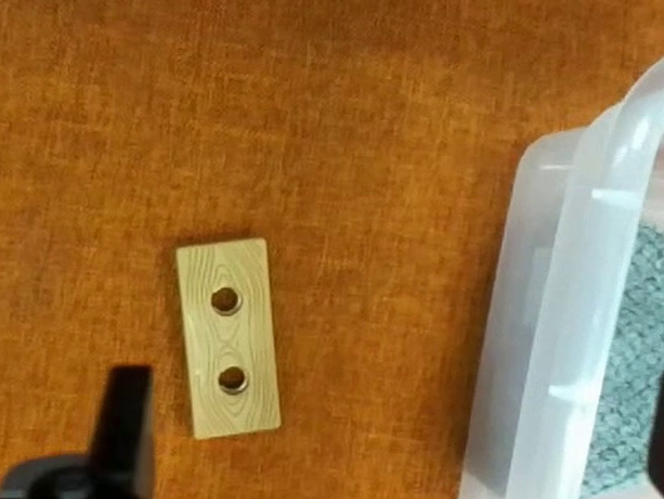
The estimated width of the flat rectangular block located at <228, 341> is 41 mm.
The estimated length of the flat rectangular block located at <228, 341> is 91 mm.
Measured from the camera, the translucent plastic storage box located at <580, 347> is 299 mm away.
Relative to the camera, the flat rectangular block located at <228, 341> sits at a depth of 416 mm.
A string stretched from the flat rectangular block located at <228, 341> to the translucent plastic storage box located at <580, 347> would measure 165 mm.
